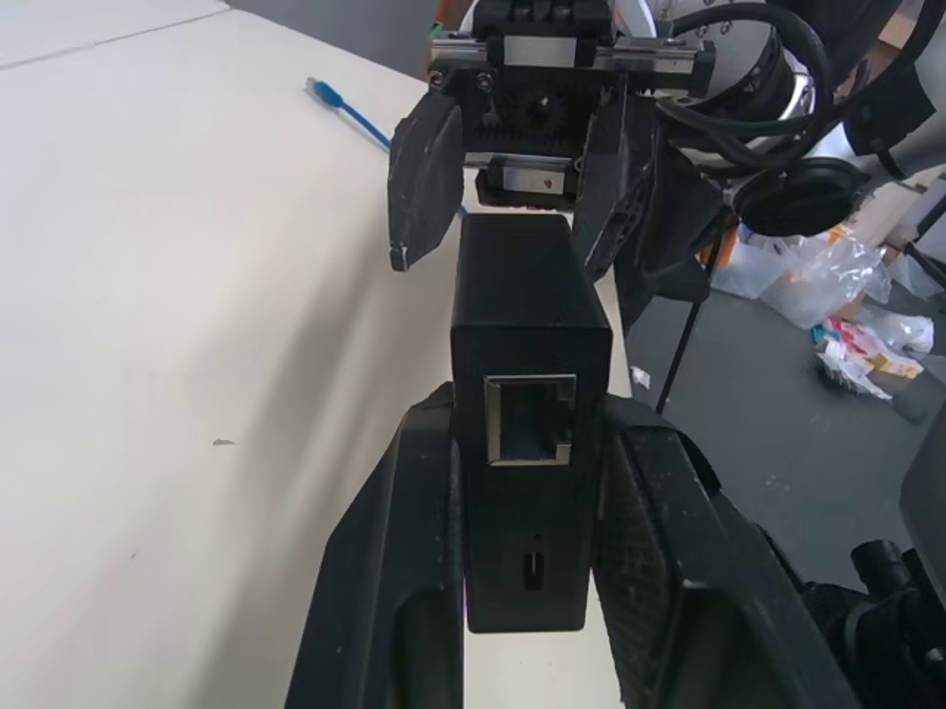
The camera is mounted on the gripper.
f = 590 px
Prompt: What size is the small black box along its longest edge?
A: 7.4 cm
B: 3.8 cm
C: 14.4 cm
Response: A

Prompt: Tell me the width of the small black box in the real world.
A: 3.5 cm
B: 1.9 cm
Response: B

Prompt: How far does the camera sit from the small black box?
A: 25.7 cm
B: 13.8 cm
C: 48.0 cm
D: 7.4 cm
Response: D

